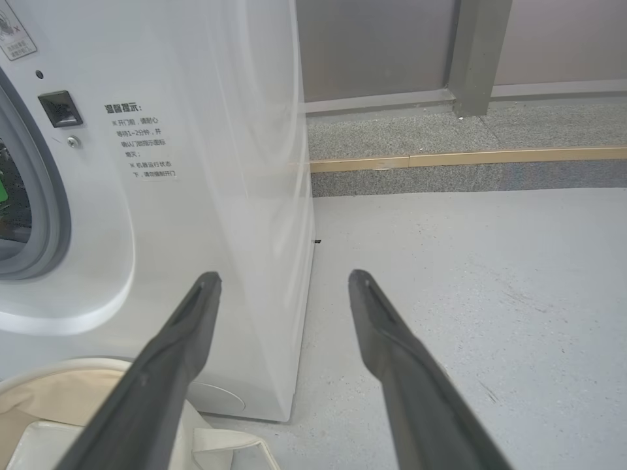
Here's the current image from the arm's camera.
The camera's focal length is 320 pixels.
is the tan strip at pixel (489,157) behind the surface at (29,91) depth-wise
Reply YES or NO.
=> YES
